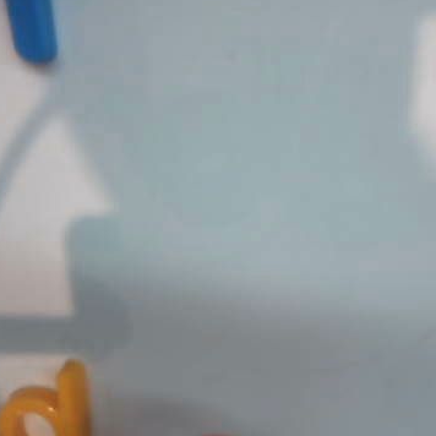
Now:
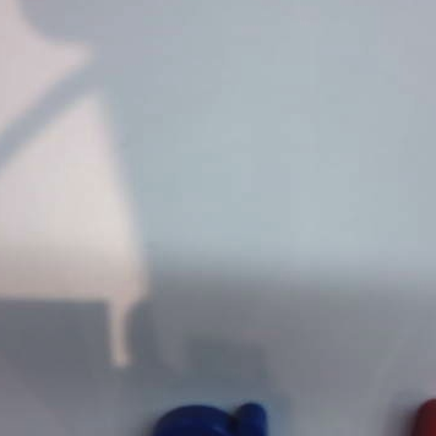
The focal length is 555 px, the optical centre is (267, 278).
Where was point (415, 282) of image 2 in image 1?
out of view
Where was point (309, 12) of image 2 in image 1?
out of view
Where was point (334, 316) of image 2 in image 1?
out of view
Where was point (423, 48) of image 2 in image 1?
out of view
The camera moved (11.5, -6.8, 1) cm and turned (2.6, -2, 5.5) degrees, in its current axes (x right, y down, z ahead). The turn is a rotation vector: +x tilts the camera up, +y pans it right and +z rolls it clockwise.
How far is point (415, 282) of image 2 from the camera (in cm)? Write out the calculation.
Same point in image 1: out of view, so can't triangulate
Estimated depth: about 9.3 cm
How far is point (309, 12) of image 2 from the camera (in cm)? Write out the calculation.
Same point in image 1: out of view, so can't triangulate
Estimated depth: about 8.1 cm
